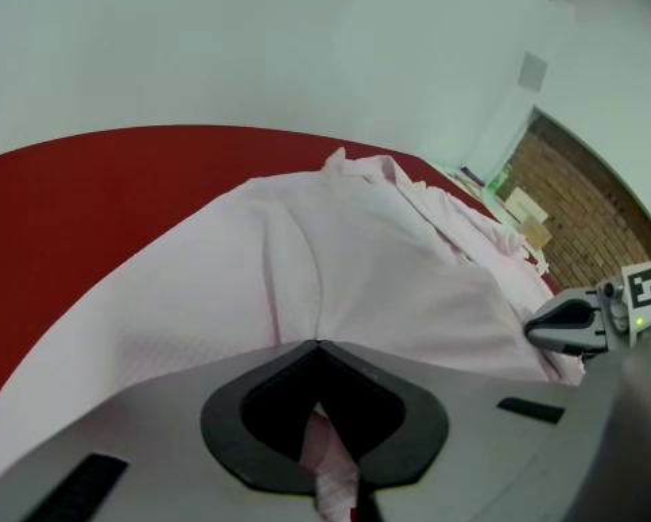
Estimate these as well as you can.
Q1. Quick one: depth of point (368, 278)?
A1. About 151 mm.

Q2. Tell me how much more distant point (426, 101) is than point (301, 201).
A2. About 318 mm.

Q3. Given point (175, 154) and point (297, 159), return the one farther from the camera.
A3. Point (297, 159).

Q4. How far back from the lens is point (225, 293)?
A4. About 120 mm.

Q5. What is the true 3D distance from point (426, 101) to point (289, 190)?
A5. About 636 mm.

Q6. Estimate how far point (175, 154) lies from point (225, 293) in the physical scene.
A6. About 188 mm.

